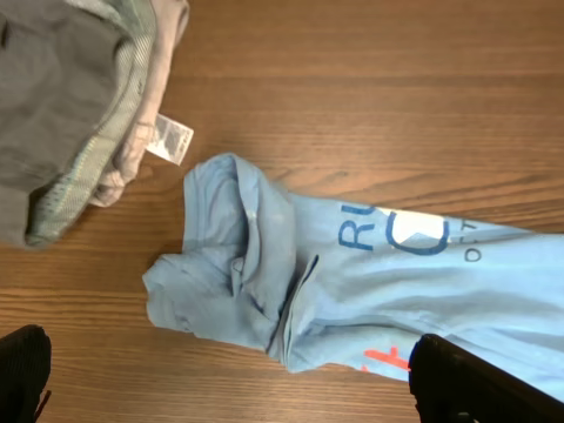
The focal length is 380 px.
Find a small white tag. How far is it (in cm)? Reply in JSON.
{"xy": [173, 134], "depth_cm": 36.5}
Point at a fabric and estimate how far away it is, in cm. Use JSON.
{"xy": [310, 280], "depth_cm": 28.6}
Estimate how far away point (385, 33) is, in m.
0.361
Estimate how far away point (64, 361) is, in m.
0.373
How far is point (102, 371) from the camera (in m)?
0.371
